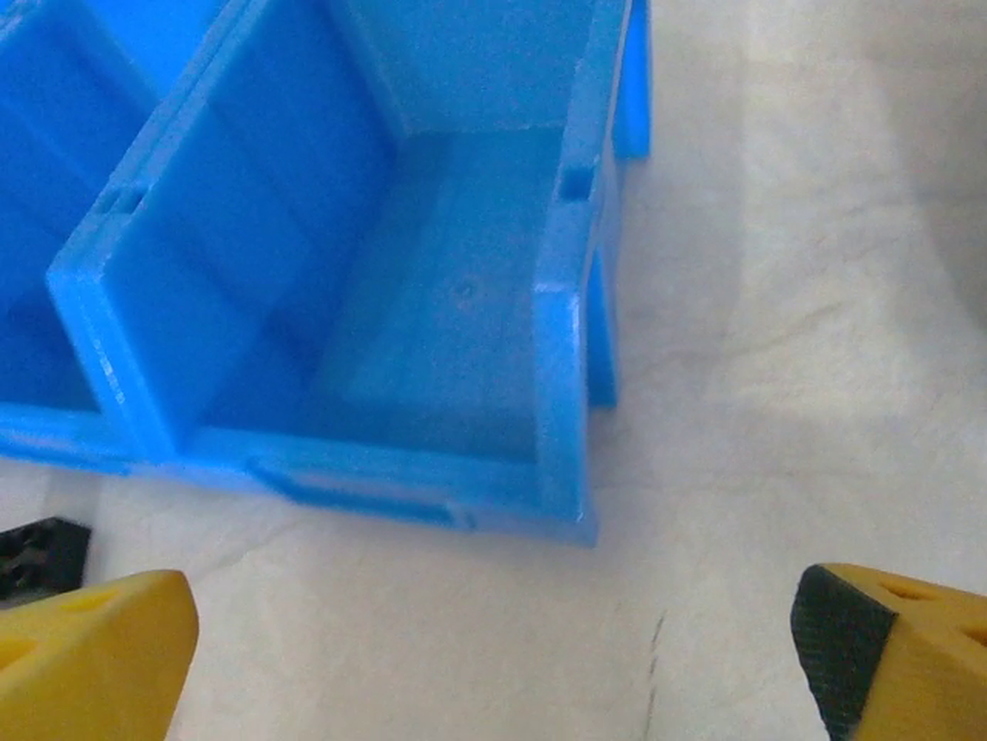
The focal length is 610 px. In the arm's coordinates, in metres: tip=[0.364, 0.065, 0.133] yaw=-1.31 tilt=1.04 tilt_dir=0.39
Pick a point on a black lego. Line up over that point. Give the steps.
Black lego: pixel (39, 556)
Going straight down, the gripper lands at: (578, 682)
Error right in the image ≈ -0.216 m
Error up in the image ≈ 0.049 m
Image right, in the arm's axes = (cos(yaw), sin(yaw)) = (cos(-1.31), sin(-1.31)) = (0.258, -0.966)
Image up, in the arm's axes = (-sin(yaw), cos(yaw)) = (0.966, 0.258)
Move = error right × image right + error up × image up = -0.216 × (0.258, -0.966) + 0.049 × (0.966, 0.258) = (-0.008, 0.221) m
Target = tip + move = (0.364, 0.065) + (-0.008, 0.221) = (0.356, 0.286) m
Distance to move = √((-0.008)² + 0.221²) = 0.221 m
Already lined up (within 0.02 m)? 0.221 ≥ 0.02, so no
